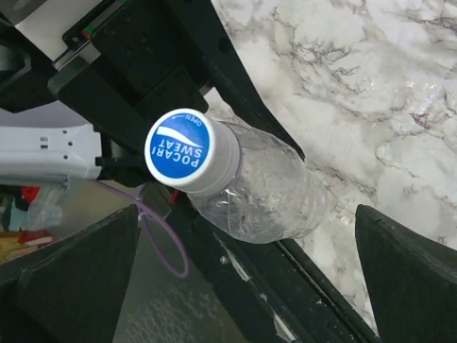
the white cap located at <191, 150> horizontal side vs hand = left
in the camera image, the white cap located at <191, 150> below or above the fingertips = above
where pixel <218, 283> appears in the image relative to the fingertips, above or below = below
